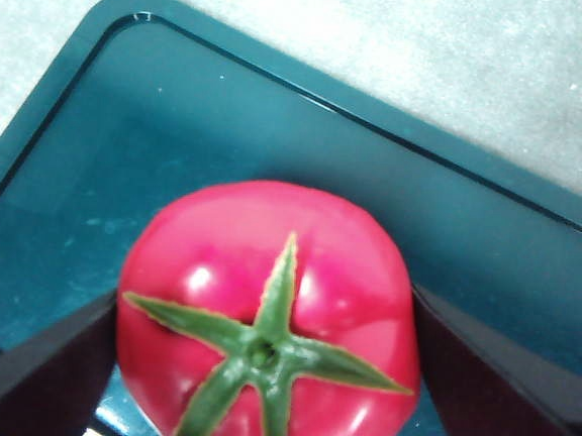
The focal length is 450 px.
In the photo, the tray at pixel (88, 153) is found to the left of the gripper.
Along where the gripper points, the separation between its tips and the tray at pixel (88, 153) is 0.068 m.
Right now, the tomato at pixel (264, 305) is 0.033 m from the gripper tips.
